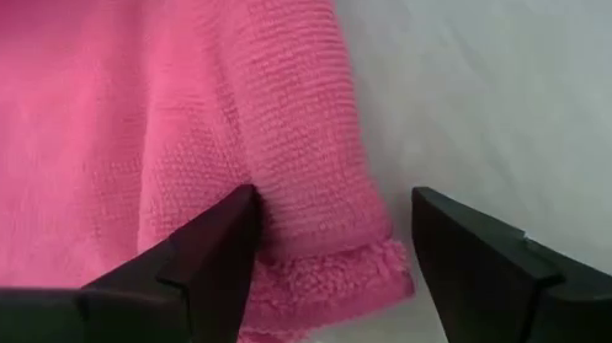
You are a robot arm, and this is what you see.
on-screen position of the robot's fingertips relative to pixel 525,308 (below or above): above
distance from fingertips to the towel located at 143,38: 8.7 centimeters
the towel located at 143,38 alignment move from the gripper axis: 6.4 centimeters to the left, 4.2 centimeters up
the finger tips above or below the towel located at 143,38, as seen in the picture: below
